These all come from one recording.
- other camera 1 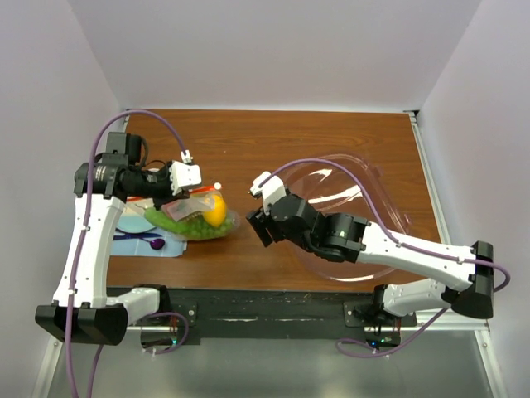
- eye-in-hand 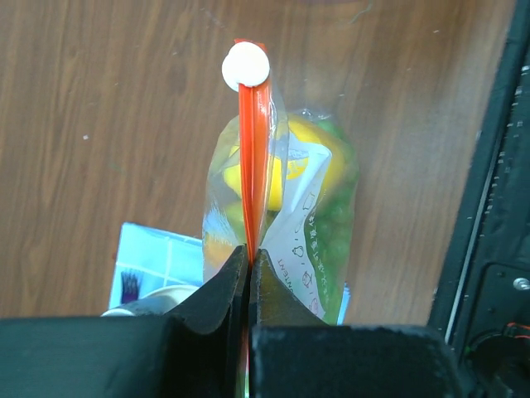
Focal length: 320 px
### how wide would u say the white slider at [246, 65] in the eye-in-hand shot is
17 millimeters

